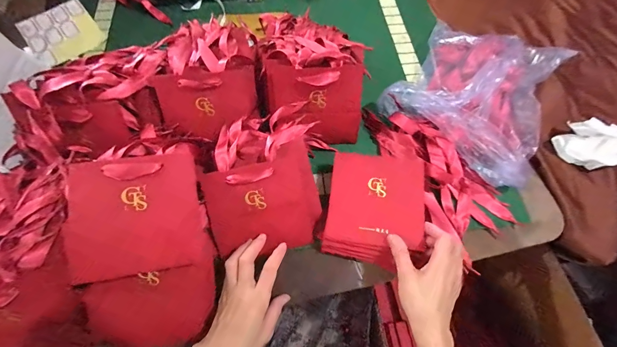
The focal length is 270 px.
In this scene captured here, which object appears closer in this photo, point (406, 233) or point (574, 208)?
point (406, 233)

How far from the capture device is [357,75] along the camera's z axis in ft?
1.462

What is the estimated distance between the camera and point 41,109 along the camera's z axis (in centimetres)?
38.3

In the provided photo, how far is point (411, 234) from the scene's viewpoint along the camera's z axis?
15.52 inches

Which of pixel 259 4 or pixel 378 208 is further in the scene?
pixel 259 4

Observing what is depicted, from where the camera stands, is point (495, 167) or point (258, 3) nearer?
point (495, 167)

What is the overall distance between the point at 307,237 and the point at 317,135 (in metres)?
0.171

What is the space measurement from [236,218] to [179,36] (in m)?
0.337

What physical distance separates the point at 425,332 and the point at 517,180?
0.926 ft

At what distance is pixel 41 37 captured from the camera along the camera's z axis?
563 millimetres

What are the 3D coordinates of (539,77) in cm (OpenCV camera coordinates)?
(42.0, -17.5, 50.0)

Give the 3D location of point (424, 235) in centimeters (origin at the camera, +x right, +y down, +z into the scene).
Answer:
(16.7, 8.9, 39.4)

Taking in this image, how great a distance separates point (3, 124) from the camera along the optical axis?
0.388 metres

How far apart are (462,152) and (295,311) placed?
371 millimetres

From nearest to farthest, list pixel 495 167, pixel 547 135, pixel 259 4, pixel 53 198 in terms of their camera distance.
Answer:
pixel 53 198 < pixel 495 167 < pixel 547 135 < pixel 259 4

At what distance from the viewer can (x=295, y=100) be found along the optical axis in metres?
0.440

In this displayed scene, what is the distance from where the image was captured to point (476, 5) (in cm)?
75.4

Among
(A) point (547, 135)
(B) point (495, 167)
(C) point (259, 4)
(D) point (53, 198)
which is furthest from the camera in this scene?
(C) point (259, 4)

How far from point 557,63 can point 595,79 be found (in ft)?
0.507

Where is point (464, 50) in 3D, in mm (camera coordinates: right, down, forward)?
(314, -247, 551)

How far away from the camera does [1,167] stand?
384 millimetres

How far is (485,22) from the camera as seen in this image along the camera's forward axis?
0.752 m

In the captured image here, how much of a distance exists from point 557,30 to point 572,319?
0.652 meters
